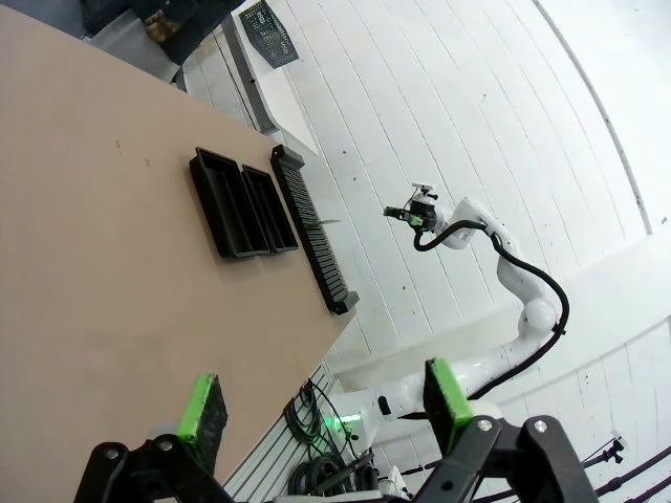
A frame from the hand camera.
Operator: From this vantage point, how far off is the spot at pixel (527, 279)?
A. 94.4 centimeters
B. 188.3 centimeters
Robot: A.
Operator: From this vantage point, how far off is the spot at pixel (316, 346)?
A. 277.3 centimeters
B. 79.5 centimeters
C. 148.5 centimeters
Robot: B.
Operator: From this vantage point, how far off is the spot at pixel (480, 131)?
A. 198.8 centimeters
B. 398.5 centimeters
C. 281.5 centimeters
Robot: A.
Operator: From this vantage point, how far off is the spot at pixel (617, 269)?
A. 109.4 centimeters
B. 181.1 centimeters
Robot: B.
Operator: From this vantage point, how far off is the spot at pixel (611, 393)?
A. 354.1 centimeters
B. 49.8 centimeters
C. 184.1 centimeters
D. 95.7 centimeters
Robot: C.
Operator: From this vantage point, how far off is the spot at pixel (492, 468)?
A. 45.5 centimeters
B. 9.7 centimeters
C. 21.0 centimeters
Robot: B.
